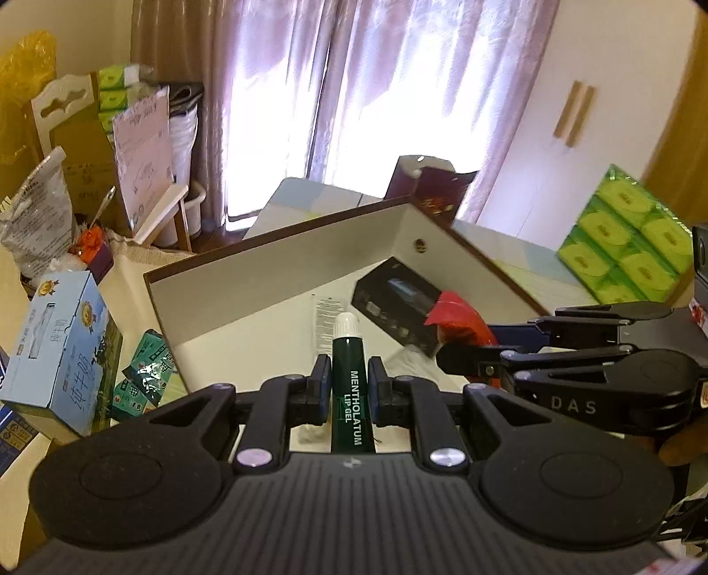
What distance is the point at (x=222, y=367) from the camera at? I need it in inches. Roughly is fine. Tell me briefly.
In this image, the depth of the point at (x=222, y=367) is roughly 13 inches.
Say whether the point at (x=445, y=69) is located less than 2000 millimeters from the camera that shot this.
Yes
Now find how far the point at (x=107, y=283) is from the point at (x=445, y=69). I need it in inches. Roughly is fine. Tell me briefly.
Measured point to point, the point at (x=445, y=69) and the point at (x=107, y=283) are 55 inches apart.
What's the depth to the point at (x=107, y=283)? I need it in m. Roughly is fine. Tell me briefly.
The range from the camera to the point at (x=107, y=283) is 0.69 meters.
